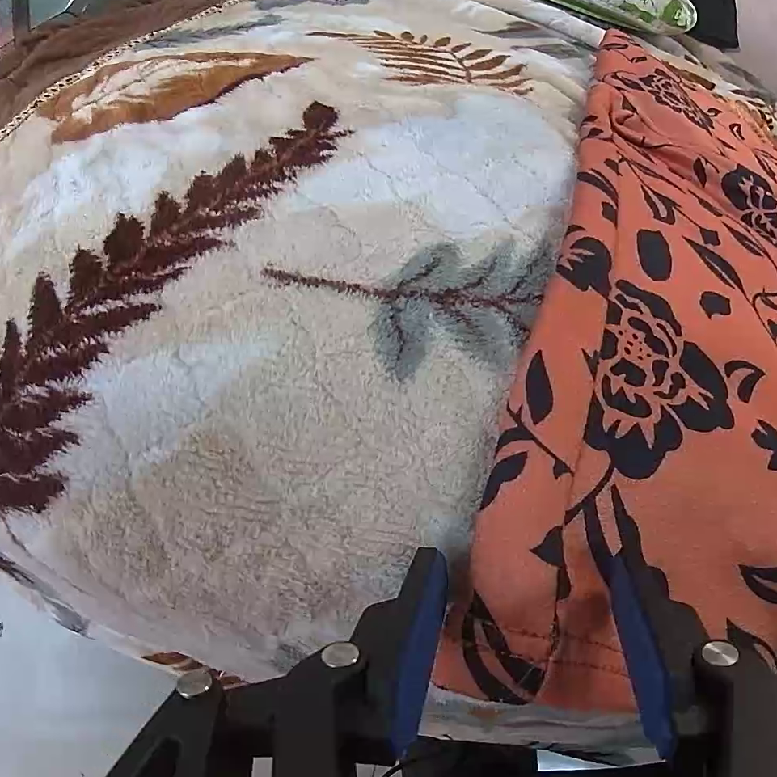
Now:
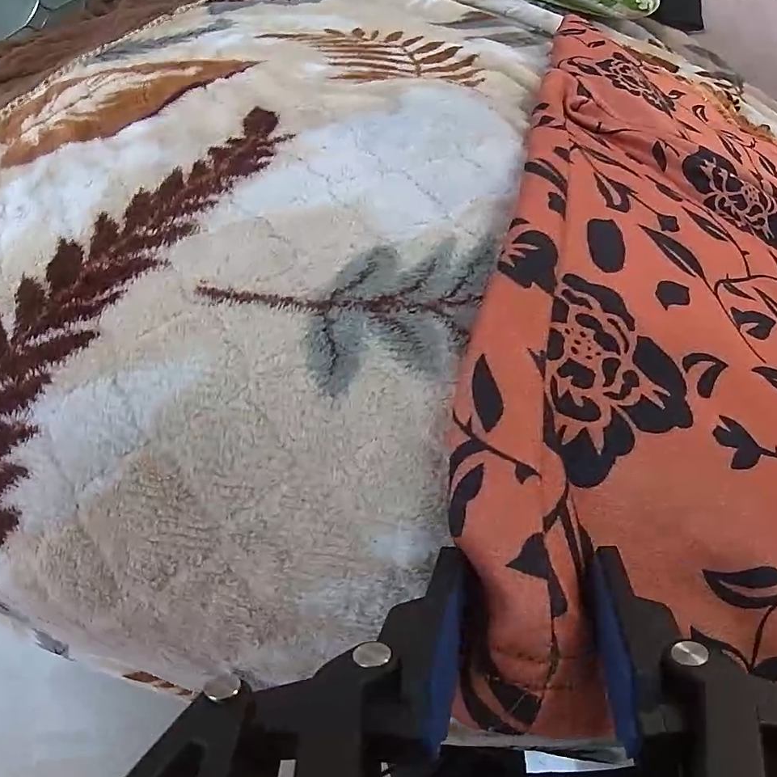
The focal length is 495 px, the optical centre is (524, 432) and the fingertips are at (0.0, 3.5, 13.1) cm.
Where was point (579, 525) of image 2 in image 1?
[622, 516]
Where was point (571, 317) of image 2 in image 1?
[624, 320]
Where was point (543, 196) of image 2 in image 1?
[597, 205]
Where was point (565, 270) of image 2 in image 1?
[618, 276]
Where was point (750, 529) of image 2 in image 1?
out of view
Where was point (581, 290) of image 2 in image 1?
[633, 296]
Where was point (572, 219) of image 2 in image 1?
[623, 228]
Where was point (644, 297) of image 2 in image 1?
[690, 306]
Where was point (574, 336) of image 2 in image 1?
[627, 338]
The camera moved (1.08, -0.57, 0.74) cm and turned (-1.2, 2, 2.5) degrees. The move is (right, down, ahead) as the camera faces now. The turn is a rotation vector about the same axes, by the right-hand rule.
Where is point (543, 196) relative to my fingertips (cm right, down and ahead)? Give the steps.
Match in image 1: (597, 205)
Lens distortion: too large to triangulate
Depth by eye ≈ 16.3 cm
Right of the camera ≈ 0.7 cm
Down from the camera ≈ -8.4 cm
From the fingertips = (right, down, depth) − fingertips = (0.7, -8.4, 16.3) − (0.0, 3.5, 13.1) = (0.7, -11.9, 3.2) cm
Between the fingers? no
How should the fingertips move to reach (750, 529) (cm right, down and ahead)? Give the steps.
Match in image 1: out of view, so can't triangulate
Depth by eye ≈ 14.4 cm
Right of the camera ≈ 7.2 cm
Down from the camera ≈ 3.1 cm
From the fingertips = (right, down, depth) − fingertips = (7.2, 3.1, 14.4) − (0.0, 3.5, 13.1) = (7.2, -0.4, 1.3) cm
Between the fingers? no
